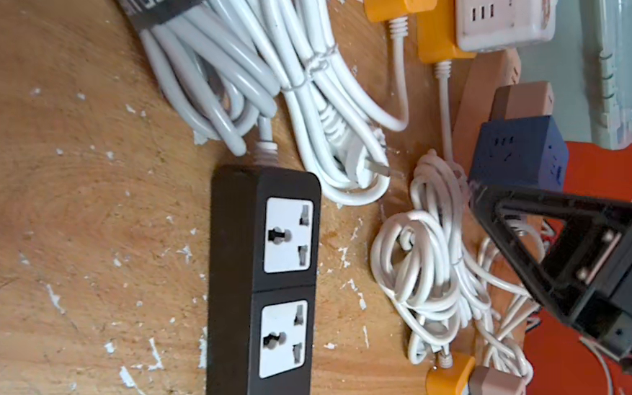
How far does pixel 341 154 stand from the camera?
292 mm

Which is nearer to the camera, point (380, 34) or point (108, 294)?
point (108, 294)

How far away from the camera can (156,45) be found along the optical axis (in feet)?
0.66

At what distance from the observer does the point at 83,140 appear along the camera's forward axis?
193 millimetres

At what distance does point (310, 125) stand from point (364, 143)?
0.03m

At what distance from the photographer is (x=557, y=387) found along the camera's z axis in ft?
2.22

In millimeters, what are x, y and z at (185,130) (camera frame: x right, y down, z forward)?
(-60, -27, 230)

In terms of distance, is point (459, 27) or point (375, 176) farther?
point (459, 27)

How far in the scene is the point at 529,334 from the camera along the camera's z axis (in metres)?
0.72

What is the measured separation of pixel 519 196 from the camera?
0.28 meters

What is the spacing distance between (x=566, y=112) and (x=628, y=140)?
0.07 m

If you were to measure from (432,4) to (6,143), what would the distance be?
274 millimetres

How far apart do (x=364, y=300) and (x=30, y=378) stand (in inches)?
8.90

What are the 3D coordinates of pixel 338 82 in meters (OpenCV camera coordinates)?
(0.012, -0.055, 0.270)

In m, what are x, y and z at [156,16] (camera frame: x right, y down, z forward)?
(-0.058, -0.060, 0.188)

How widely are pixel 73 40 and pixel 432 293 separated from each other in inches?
11.59

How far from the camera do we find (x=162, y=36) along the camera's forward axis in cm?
19.4

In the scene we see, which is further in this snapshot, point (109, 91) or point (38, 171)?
point (109, 91)

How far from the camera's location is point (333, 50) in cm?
25.8

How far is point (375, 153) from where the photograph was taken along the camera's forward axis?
0.28 metres

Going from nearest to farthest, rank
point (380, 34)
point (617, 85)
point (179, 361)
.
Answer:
1. point (179, 361)
2. point (380, 34)
3. point (617, 85)

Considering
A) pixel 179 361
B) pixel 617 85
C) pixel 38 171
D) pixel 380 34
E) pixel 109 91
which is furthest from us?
pixel 617 85

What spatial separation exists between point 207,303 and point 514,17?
10.57 inches
